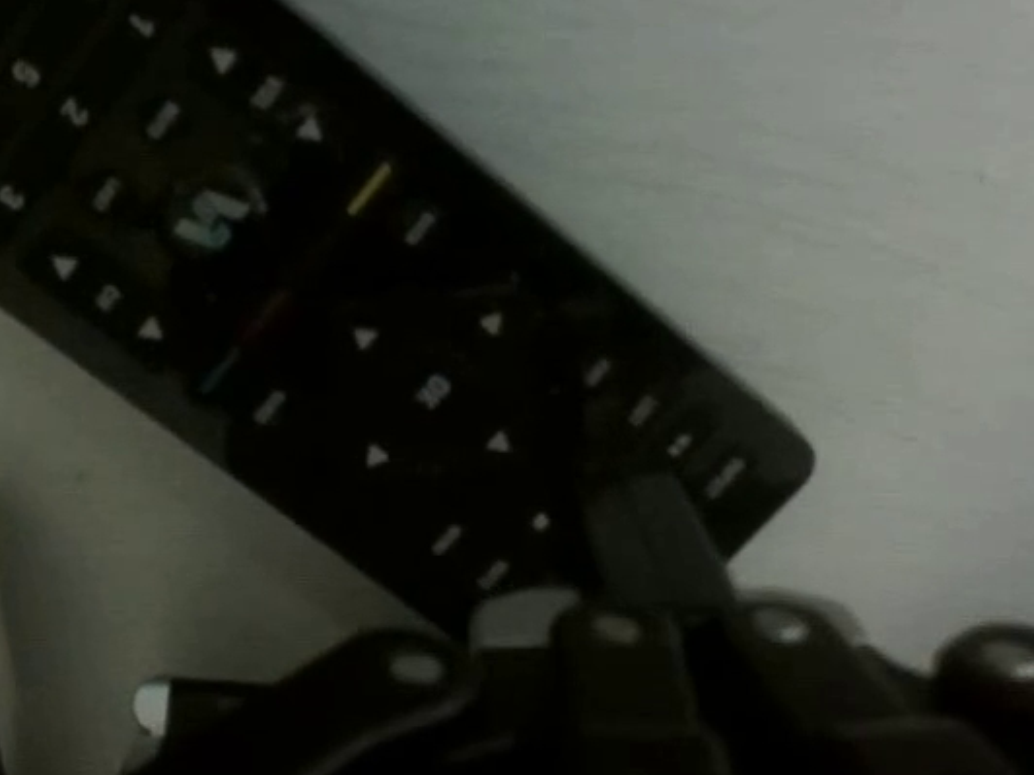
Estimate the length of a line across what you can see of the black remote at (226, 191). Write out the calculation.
Actual span ≈ 5.3 cm
Edge pixels: (82, 362), (341, 55)
Apparent span = √((341 − 82)² + (362 − 55)²) = 402 px
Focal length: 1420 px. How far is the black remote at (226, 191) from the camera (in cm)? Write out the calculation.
Depth = focal length × actual span / apparent span = 1420 × 5.3 / 402 = 18.7 cm
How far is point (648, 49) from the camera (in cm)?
20.6
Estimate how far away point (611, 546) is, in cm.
14.6
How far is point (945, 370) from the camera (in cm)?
22.4
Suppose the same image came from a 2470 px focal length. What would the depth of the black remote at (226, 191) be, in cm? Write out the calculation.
Depth = focal length × actual span / apparent span = 2470 × 5.3 / 402 = 32.6 cm
